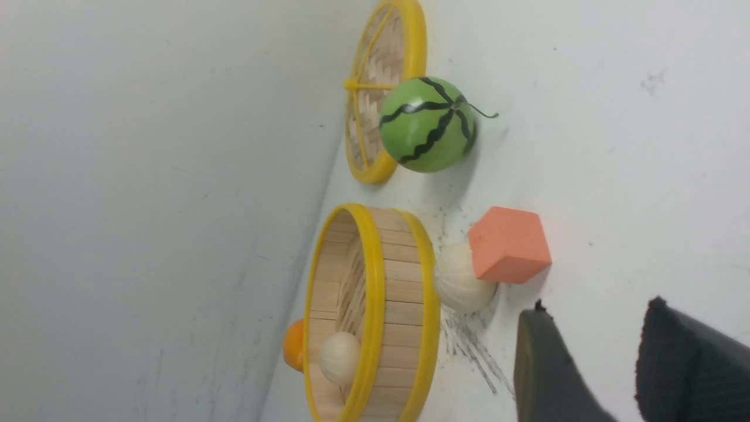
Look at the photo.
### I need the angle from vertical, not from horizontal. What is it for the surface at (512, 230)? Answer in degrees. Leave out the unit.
0

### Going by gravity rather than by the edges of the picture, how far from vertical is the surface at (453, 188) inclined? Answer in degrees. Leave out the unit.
90

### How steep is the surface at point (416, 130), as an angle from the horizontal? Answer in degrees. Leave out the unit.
53

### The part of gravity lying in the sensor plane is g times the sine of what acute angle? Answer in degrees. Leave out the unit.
70

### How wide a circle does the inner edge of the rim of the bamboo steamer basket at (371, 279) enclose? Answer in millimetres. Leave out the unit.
222

